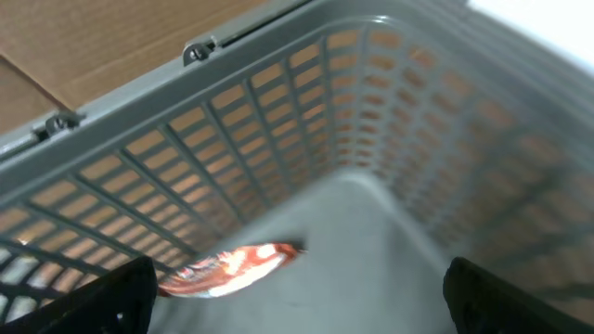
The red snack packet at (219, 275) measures 4.8 cm across.
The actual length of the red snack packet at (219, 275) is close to 15.3 cm.
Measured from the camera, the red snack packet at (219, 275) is 36.1 cm away.
